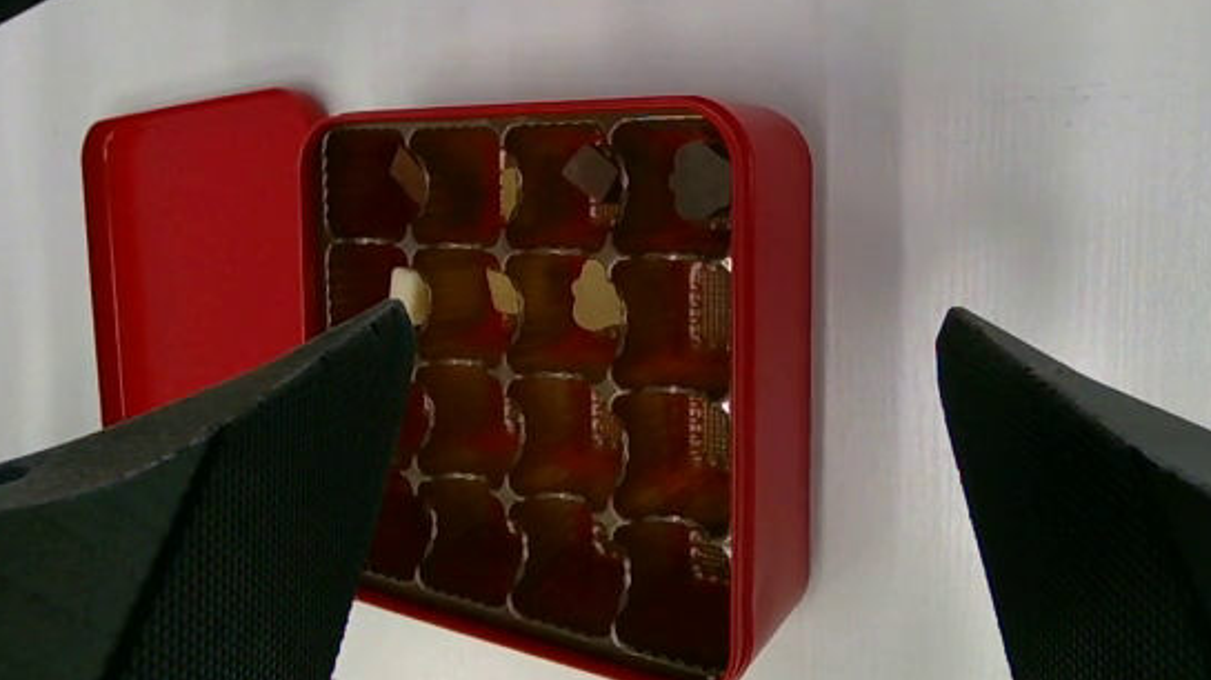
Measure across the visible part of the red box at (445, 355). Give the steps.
Physical size ≈ 18.3 cm
Edges: (441, 626), (449, 110)
Size in the image = √((449 - 441)² + (626 - 110)²) = 516 px
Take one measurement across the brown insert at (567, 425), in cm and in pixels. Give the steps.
Physical size ≈ 3.9 cm
Edges: (567, 378), (567, 492)
Size in the image = 492 - 378 = 114 px
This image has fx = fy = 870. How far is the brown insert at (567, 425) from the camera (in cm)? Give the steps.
Depth = focal length × physical size / size in the image = 870 × 3.9 / 114 = 29.8 cm
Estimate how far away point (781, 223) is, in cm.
26.9
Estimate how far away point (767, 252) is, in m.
0.258
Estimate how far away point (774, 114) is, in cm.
28.9
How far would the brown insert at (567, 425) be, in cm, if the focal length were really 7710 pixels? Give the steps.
Depth = focal length × physical size / size in the image = 7710 × 3.9 / 114 = 263.8 cm
